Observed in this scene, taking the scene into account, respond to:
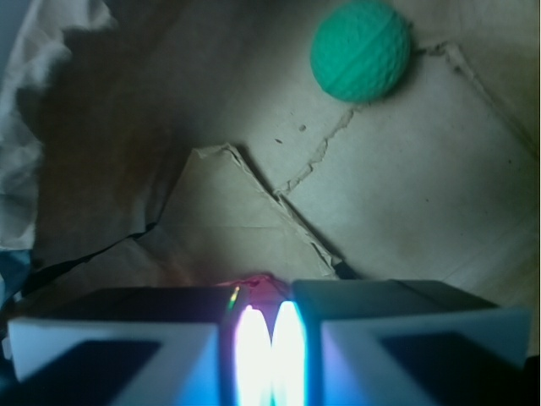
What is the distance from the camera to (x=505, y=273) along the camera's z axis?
0.392 ft

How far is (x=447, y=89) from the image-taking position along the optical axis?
0.114 meters

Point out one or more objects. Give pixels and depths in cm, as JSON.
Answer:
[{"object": "green ball", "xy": [361, 51], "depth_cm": 10.3}]

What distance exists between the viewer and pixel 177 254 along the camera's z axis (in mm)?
208

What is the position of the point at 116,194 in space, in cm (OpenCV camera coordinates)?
(-8.2, -0.8, 15.9)

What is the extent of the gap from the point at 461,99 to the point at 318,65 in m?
0.064

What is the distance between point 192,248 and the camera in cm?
20.3

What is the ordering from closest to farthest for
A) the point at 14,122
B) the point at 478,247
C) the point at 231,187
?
the point at 14,122
the point at 478,247
the point at 231,187

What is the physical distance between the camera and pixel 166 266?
0.205 metres

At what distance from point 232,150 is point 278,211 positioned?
45 mm

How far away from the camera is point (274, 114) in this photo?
152 millimetres

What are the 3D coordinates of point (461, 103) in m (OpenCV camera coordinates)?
(0.088, -0.045, 0.113)

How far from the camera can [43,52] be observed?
7.9cm

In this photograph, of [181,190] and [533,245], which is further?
[181,190]

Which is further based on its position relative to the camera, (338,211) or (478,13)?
(338,211)

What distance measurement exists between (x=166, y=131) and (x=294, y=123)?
3.06 inches

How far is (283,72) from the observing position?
144 mm
